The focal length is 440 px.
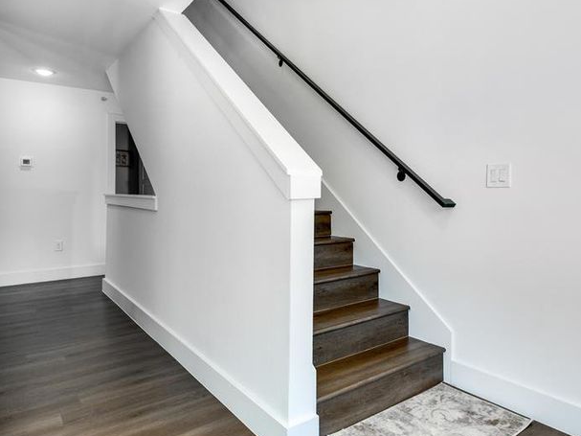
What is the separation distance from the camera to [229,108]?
2.15 metres

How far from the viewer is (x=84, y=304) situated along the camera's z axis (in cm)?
414

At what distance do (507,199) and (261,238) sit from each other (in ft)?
3.84

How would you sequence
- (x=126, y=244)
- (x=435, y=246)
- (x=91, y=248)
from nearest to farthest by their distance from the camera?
1. (x=435, y=246)
2. (x=126, y=244)
3. (x=91, y=248)

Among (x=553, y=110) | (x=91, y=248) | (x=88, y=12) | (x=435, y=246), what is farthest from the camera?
(x=91, y=248)

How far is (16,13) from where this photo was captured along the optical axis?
3009 mm

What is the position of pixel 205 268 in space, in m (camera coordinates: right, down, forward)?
(-0.45, 0.27, 2.43)

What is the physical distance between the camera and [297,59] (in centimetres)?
336

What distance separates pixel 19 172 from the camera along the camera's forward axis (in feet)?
16.3

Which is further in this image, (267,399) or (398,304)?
(398,304)

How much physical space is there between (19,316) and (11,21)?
7.37 ft

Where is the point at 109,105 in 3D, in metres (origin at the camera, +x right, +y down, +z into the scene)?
(-2.17, -1.36, 5.45)

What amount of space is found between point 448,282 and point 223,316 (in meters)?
1.19

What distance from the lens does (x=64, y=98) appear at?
516 cm

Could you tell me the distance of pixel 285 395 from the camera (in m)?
1.78

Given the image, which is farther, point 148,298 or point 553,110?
point 148,298

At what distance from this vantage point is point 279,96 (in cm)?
359

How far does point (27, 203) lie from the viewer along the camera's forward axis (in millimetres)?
5048

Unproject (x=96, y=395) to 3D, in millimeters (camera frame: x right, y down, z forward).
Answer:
(-983, 898, 2369)

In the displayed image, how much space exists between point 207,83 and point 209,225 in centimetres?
76

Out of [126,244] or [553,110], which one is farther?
[126,244]

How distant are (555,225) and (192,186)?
188cm

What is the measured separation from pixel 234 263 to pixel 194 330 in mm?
671
